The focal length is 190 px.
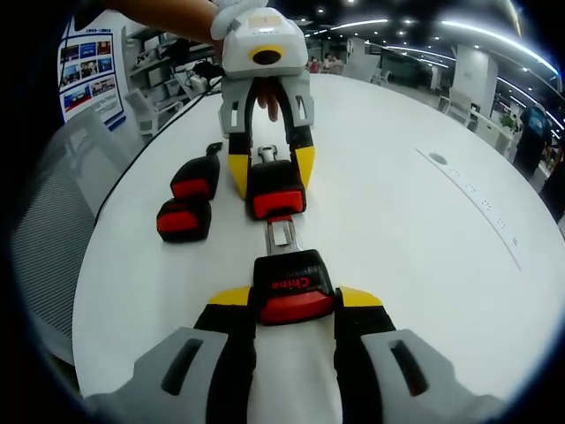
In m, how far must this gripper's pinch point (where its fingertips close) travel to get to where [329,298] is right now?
0.04

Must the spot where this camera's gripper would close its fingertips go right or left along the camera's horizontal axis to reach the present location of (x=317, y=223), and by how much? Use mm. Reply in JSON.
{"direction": "right", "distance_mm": 22}

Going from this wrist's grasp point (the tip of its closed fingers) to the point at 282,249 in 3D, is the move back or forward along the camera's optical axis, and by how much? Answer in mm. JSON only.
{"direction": "forward", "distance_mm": 21}

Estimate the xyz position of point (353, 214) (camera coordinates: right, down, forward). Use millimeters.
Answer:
(63, 5, 175)

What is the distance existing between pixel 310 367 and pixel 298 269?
6.6 centimetres

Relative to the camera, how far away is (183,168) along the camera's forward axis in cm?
19.6

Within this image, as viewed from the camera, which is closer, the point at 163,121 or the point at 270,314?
the point at 270,314

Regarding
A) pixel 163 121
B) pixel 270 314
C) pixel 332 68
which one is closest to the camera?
pixel 270 314

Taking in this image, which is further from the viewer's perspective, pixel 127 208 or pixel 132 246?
pixel 127 208

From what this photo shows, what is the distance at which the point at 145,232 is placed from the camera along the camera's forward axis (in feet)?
0.54

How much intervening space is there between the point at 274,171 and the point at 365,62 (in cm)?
158.6

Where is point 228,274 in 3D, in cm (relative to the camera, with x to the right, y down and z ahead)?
(-4.7, 5.0, 13.4)

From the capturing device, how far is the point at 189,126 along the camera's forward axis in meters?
0.43

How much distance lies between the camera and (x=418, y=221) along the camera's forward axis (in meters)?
0.16

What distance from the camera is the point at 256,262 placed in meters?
0.12

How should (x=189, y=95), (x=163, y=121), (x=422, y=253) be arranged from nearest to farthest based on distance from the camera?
(x=422, y=253), (x=189, y=95), (x=163, y=121)

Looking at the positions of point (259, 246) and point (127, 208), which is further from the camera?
point (127, 208)

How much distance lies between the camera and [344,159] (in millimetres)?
251

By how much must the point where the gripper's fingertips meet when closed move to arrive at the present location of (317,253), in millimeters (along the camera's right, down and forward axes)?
(16, -31, 1)

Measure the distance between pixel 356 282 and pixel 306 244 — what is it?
5.1 centimetres

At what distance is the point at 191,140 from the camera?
0.34 metres

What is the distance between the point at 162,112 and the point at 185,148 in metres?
1.78

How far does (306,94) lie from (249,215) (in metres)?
0.14

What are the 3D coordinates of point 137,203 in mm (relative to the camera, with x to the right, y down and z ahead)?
(-216, -8, 203)

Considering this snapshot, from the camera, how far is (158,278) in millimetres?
127

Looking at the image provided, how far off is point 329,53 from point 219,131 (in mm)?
5977

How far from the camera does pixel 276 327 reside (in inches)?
4.14
